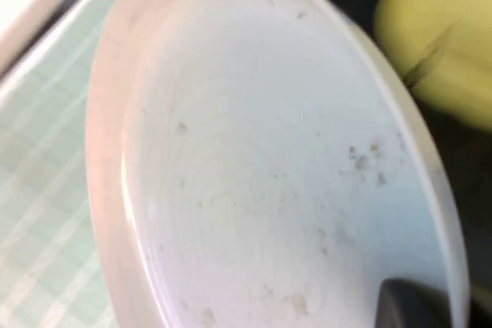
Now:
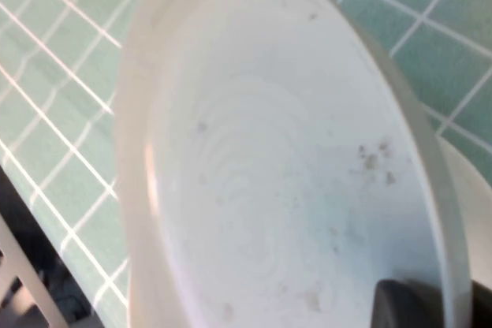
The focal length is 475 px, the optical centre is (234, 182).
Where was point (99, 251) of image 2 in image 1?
out of view
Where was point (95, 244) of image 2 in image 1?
out of view
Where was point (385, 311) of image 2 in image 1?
on the gripper
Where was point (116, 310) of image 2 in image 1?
out of view
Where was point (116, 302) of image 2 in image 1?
out of view
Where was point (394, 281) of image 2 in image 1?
on the gripper
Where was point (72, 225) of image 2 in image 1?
out of view
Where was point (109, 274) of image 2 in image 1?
out of view
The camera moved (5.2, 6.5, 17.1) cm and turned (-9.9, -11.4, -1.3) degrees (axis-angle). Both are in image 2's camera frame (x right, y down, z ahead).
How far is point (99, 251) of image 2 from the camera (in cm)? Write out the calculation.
Match in image 1: out of view, so can't triangulate
Depth ≈ 33.3 cm
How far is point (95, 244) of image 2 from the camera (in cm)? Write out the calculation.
Match in image 1: out of view, so can't triangulate
Depth ≈ 33.6 cm
